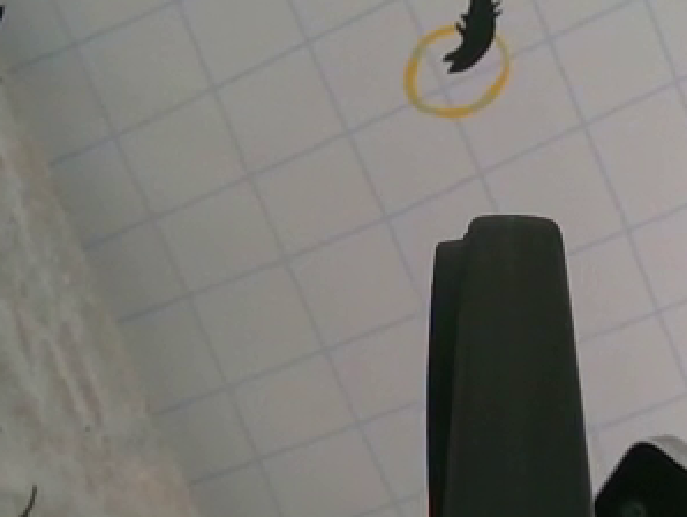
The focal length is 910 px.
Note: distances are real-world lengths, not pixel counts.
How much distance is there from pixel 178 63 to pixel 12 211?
17.9 cm

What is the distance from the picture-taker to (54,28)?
2.467 ft

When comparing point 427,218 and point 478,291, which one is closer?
point 478,291

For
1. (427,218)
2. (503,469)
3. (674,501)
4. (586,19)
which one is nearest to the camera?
(503,469)

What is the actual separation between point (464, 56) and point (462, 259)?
60.1cm

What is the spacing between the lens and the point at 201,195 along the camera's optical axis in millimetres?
736

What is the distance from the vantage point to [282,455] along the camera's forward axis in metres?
0.743

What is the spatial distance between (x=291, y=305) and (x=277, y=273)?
0.027 metres

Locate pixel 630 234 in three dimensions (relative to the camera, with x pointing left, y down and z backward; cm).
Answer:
(-21.4, -1.8, -65.2)

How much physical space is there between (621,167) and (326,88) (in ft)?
0.754

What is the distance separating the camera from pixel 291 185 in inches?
28.19

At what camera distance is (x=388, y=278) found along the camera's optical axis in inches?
27.72

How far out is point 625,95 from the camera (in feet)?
2.107

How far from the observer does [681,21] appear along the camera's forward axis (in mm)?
626

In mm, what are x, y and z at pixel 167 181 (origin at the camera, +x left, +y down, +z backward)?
(135, -60, -742)

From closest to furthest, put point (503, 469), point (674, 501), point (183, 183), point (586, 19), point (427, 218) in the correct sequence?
point (503, 469) < point (674, 501) < point (586, 19) < point (427, 218) < point (183, 183)

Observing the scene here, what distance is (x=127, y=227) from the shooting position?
0.755 m

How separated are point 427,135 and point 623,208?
0.157 metres

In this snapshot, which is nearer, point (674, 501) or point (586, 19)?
point (674, 501)

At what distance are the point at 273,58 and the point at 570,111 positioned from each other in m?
0.229

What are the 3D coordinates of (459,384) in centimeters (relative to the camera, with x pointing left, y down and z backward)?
(-1.0, 1.1, -7.8)

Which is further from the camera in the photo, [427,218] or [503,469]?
[427,218]

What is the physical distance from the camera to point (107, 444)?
2.033 ft
